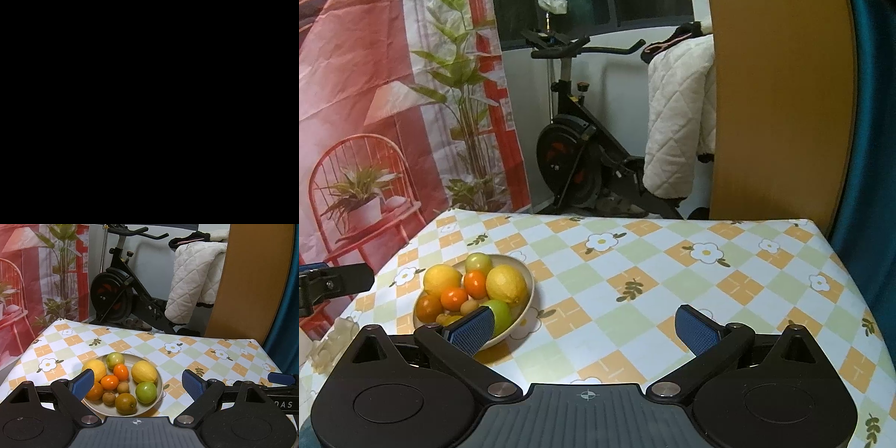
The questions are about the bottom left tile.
Query: I'm curious how wide the green apple-like fruit @ column 146, row 392 is. Give it in millimetres.
Result: 46
Query: I want to know how far the green apple-like fruit @ column 146, row 392 is from the camera. Give it in millimetres.
Result: 316
Query: Estimate depth: the beige plate @ column 160, row 378. Give it in millimetres.
Result: 372
